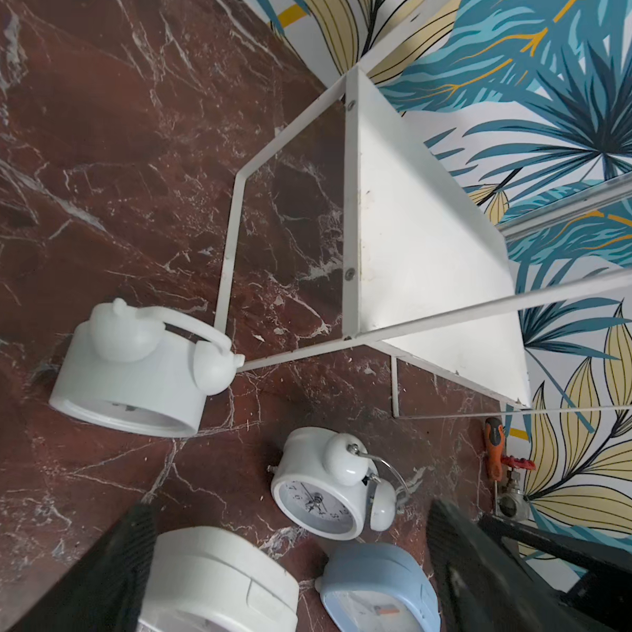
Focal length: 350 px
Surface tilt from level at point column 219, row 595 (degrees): 23
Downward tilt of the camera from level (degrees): 41
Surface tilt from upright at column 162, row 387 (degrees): 78
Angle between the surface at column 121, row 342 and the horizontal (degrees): 44
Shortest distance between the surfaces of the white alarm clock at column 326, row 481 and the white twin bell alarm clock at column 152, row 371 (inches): 3.6
